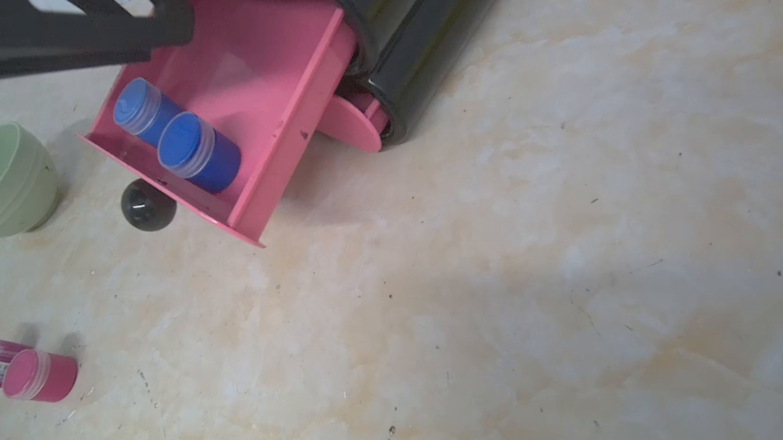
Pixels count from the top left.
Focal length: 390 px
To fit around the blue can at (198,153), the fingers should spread 0.030m.
